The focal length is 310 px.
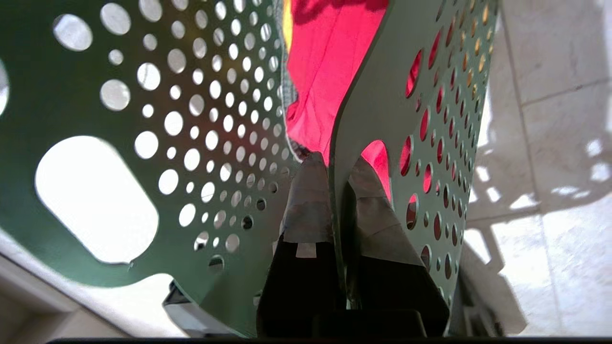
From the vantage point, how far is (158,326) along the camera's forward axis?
4.179 ft

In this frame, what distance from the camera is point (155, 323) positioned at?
1268mm
